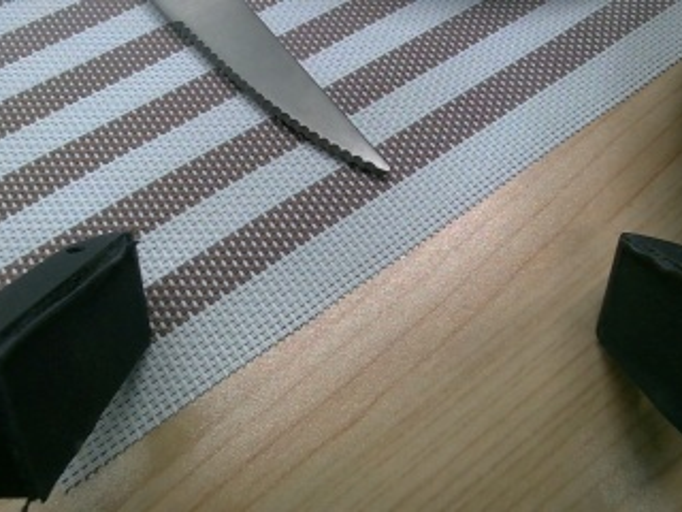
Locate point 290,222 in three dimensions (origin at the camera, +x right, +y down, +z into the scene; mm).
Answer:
(-11, -7, 104)

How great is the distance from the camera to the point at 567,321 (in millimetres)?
96

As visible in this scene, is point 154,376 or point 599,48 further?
point 599,48

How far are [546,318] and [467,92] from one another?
61mm

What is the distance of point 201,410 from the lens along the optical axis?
0.089 meters

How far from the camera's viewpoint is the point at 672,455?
0.086 metres

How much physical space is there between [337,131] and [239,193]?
2.8 centimetres

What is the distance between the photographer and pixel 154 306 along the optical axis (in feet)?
0.316

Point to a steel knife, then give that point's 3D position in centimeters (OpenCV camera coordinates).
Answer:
(275, 82), at (-1.7, -4.4, 11.7)

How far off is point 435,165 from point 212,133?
0.055 metres

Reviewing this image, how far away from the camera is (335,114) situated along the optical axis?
11.4 centimetres

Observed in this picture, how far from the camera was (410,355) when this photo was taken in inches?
3.67

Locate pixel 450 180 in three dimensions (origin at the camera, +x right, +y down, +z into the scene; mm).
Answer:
(26, -18, 109)

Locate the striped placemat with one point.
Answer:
[105,161]

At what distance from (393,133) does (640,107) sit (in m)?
0.065

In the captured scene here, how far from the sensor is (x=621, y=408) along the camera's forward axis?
3.52 inches

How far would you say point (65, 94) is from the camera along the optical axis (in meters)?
0.119

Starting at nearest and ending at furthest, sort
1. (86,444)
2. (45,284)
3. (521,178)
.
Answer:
(45,284), (86,444), (521,178)

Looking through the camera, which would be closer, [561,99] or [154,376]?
[154,376]
